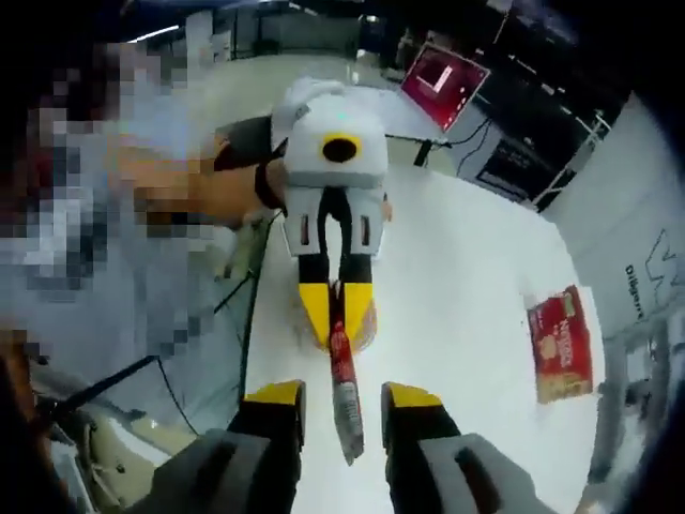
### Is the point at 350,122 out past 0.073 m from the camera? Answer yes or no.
Yes.

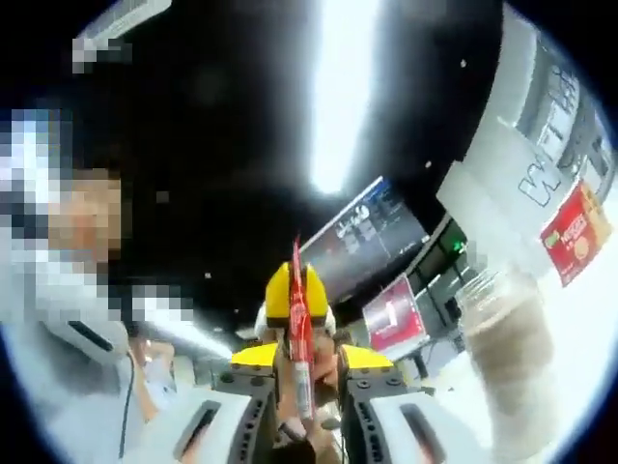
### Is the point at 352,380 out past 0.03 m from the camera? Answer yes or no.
Yes.

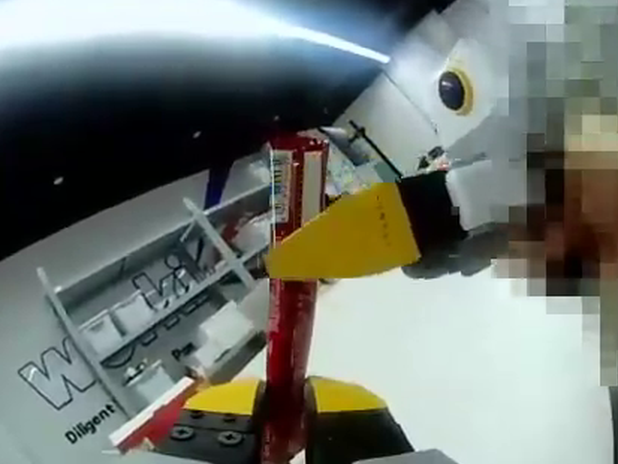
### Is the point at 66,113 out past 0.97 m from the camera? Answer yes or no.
Yes.

